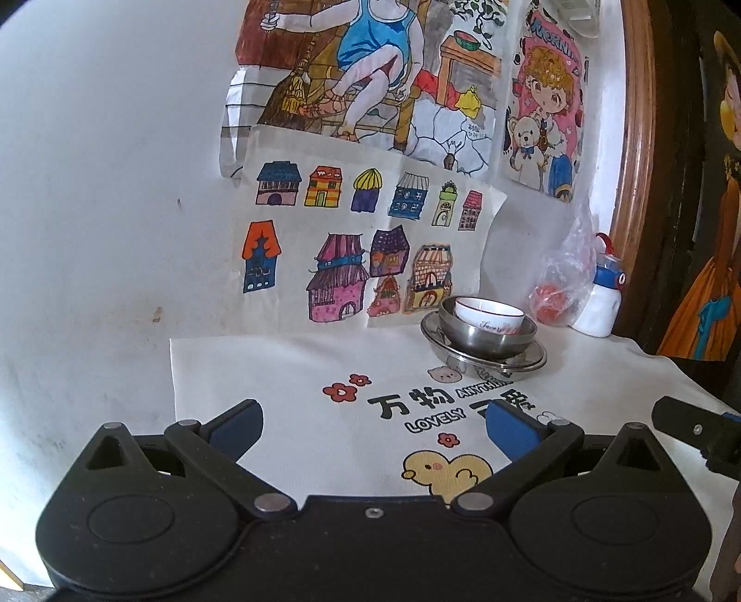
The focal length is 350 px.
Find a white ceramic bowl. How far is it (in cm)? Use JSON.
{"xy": [489, 316], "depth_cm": 37.3}
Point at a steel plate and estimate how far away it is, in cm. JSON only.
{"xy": [528, 361], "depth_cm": 38.6}
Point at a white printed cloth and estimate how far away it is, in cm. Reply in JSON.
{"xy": [287, 417], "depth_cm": 27.4}
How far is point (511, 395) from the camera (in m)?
0.358
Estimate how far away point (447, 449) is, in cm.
26.6
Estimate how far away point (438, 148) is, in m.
0.421
